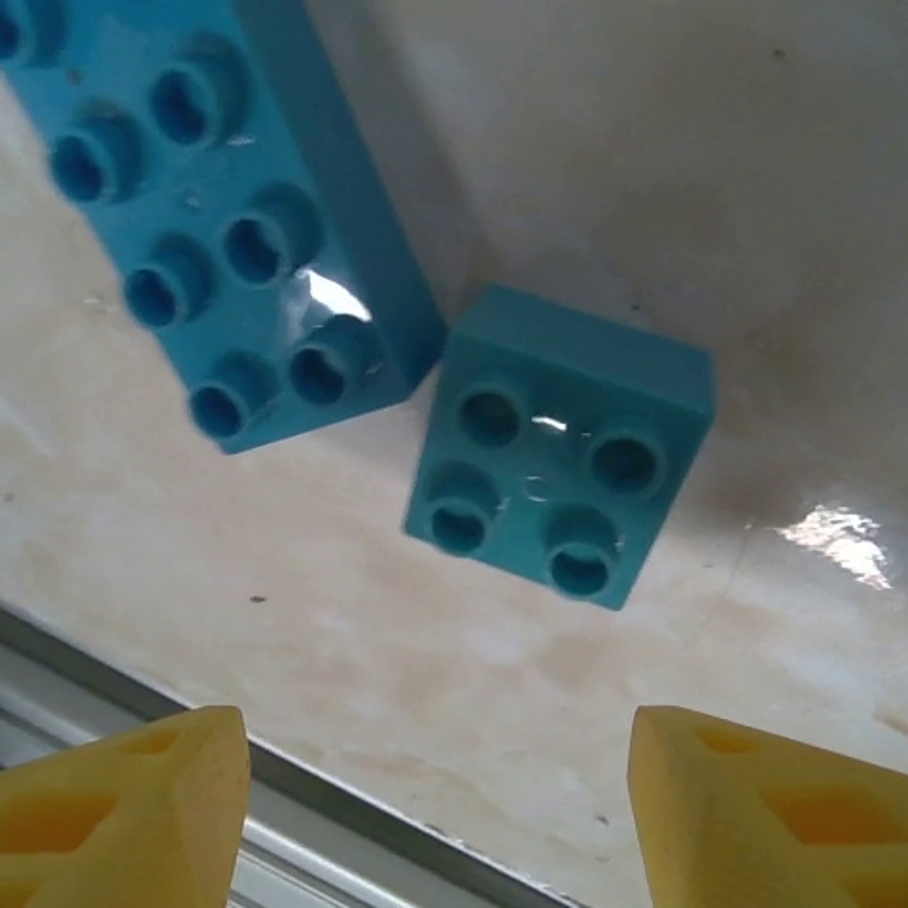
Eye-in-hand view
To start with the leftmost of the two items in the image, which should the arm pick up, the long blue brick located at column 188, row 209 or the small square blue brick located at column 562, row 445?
the long blue brick
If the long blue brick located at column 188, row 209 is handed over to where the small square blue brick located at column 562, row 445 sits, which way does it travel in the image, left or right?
right
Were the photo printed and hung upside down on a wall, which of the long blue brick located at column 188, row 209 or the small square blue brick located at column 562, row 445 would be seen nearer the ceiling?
the small square blue brick
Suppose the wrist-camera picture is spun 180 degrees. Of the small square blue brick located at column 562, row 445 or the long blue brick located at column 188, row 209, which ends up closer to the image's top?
the small square blue brick
